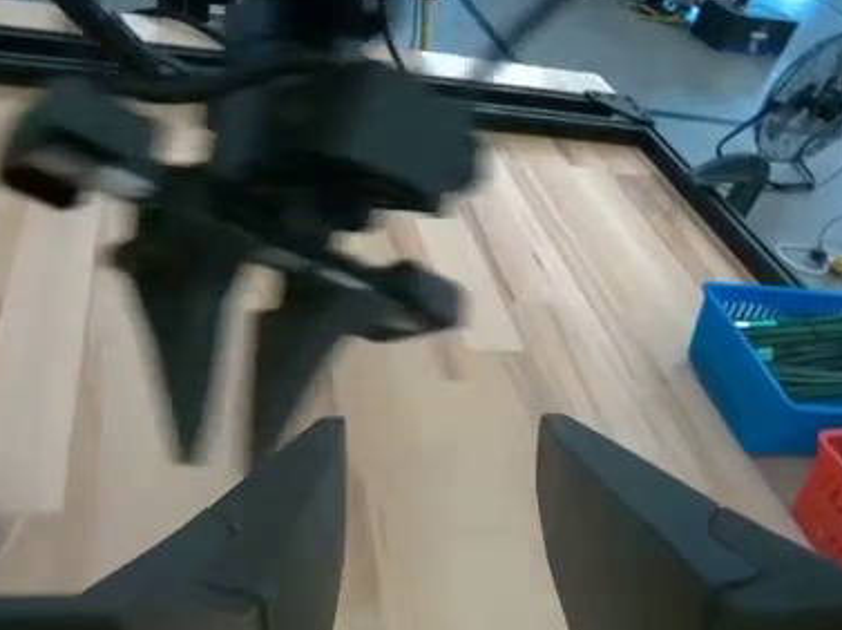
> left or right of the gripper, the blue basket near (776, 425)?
right
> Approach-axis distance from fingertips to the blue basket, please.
approx. 11.1 inches
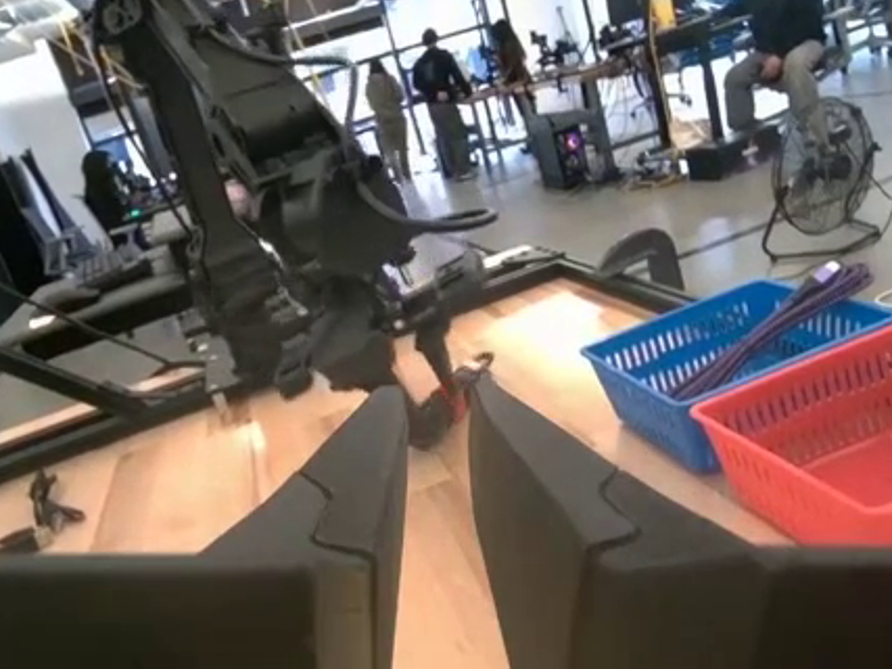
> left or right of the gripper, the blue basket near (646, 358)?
right
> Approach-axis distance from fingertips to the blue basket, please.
approx. 13.1 inches
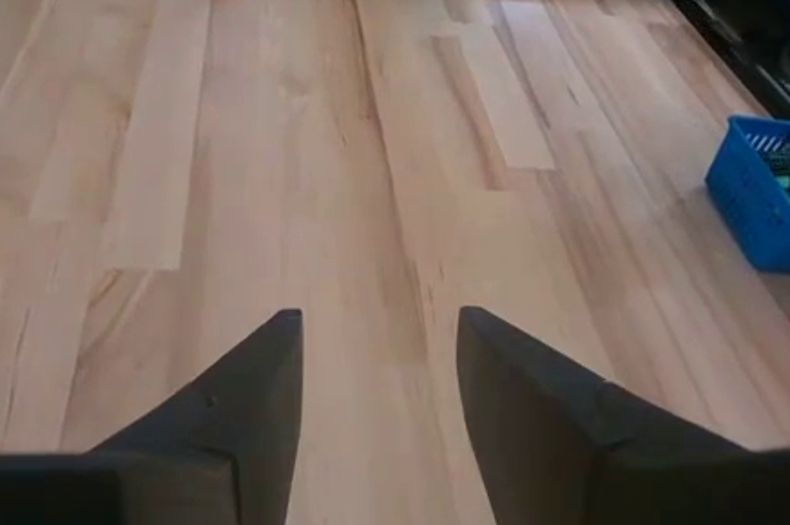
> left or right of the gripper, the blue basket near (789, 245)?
right
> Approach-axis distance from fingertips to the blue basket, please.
approx. 10.2 inches
